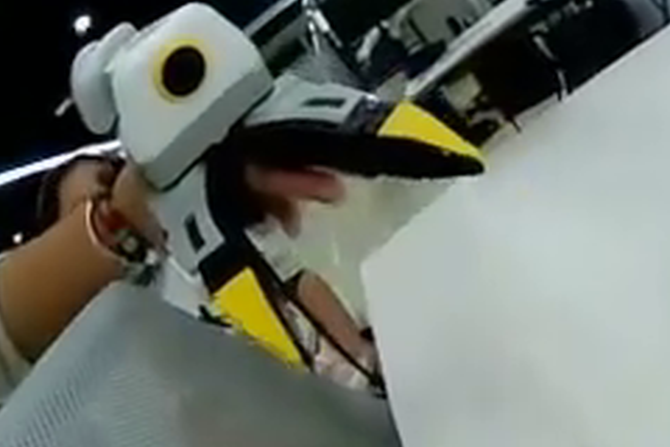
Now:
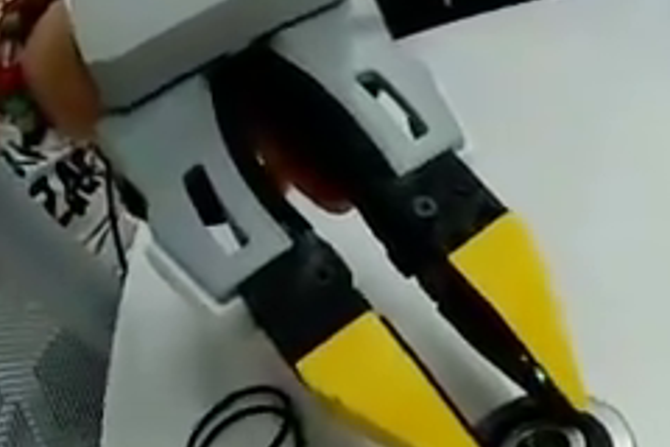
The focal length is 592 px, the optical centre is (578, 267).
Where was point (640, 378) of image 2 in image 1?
out of view
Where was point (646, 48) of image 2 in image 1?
out of view
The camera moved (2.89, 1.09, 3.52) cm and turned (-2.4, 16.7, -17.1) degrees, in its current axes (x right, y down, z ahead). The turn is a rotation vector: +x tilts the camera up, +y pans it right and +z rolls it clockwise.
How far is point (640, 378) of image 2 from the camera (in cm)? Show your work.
In image 1: out of view, so can't triangulate
Depth ≈ 16.9 cm
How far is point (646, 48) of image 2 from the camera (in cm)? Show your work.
In image 1: out of view, so can't triangulate
Depth ≈ 43.0 cm
